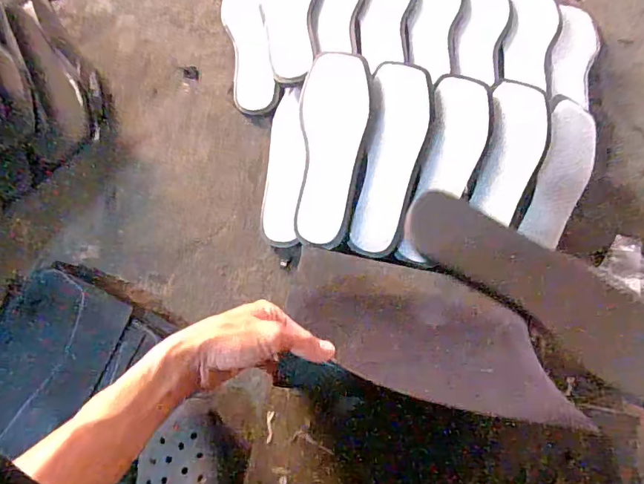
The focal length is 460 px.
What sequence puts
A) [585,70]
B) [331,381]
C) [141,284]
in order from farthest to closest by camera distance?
1. [585,70]
2. [141,284]
3. [331,381]

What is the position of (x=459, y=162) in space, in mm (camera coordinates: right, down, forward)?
(173, -99, 574)

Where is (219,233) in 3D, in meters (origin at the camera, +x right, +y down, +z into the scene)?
(-0.141, -0.012, 0.624)

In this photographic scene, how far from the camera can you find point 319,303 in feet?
1.831

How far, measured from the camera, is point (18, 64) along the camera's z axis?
1.933 ft

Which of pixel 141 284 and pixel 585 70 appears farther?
pixel 585 70

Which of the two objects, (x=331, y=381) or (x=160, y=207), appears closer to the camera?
(x=331, y=381)

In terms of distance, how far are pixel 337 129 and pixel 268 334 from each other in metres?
0.299

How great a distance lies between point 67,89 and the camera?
608 mm

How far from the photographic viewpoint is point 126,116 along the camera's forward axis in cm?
66.3

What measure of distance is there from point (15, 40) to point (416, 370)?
667 millimetres

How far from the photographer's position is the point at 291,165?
60.7cm

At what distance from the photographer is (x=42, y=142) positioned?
59.2 cm

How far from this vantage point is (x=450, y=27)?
67.2 cm

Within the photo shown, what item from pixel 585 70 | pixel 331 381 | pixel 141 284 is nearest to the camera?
pixel 331 381

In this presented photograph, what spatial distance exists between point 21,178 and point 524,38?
0.720 meters

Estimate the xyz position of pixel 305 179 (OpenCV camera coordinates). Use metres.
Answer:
(-0.021, -0.080, 0.585)

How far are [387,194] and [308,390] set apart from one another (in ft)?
0.833

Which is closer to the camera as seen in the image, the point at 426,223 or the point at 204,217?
the point at 426,223

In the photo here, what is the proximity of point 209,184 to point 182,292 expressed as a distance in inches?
6.17

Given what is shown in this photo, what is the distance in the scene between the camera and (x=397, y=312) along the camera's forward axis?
0.551m

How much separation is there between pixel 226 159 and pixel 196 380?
1.184 feet

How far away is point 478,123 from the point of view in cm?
58.0
